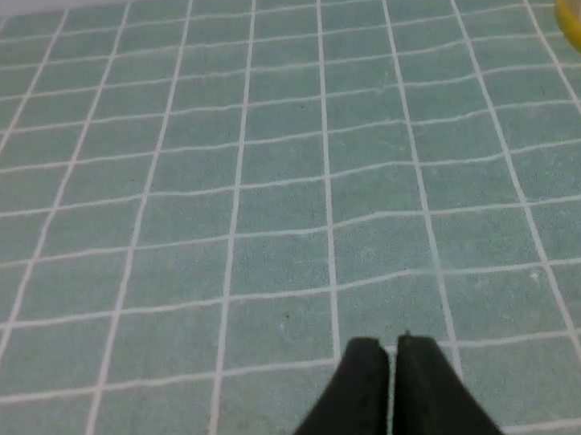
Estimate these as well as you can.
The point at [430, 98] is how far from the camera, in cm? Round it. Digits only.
42
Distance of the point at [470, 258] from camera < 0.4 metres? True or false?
true
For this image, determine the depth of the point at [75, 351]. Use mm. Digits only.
319
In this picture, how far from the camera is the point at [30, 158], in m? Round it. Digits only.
0.44
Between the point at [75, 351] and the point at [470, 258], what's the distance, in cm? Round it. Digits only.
17
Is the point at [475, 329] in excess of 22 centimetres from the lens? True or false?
true
